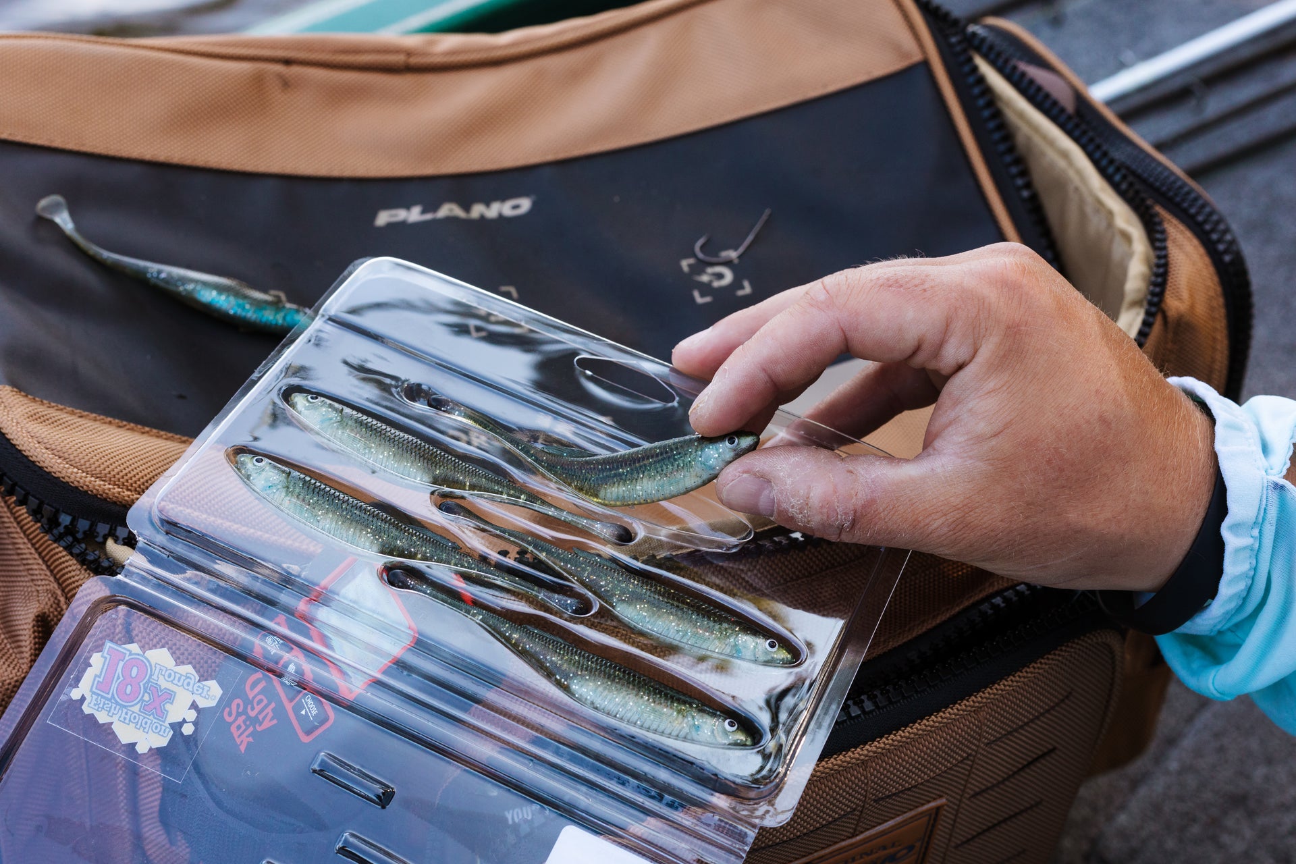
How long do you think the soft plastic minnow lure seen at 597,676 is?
roughly 0.110 meters
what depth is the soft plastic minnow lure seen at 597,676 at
roughly 0.368 meters
